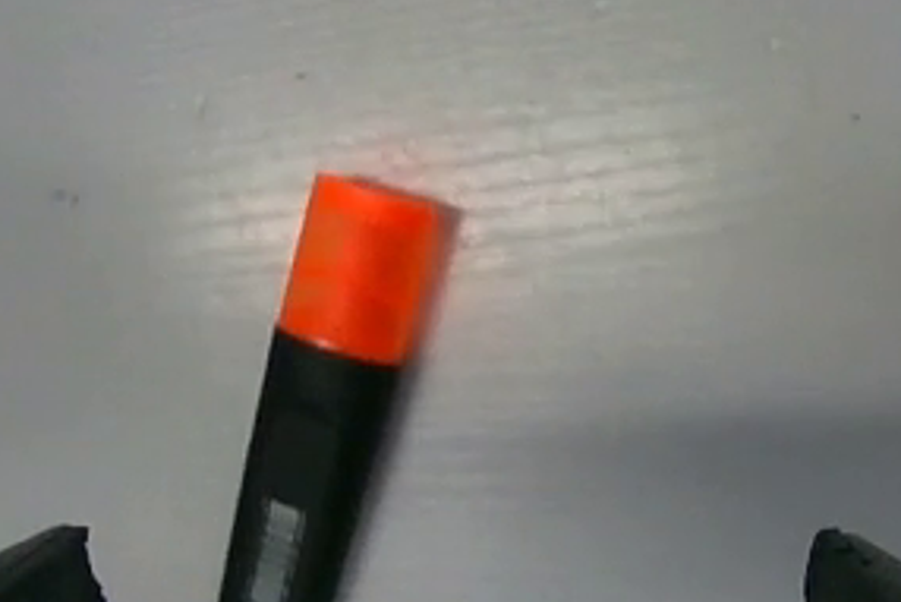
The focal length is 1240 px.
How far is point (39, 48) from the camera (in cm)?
27.0
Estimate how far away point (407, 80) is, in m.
0.250
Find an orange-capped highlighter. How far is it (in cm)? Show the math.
Position in the image: (376, 241)
Endpoints: (259, 408), (384, 442)
Size in the image = sqrt((384 - 259)^2 + (442 - 408)^2) = 130 px
Physical size: about 2.6 cm
Distance = focal length * physical size / size in the image = 1240 * 2.6 / 130 = 24.8 cm
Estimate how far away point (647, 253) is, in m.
0.243
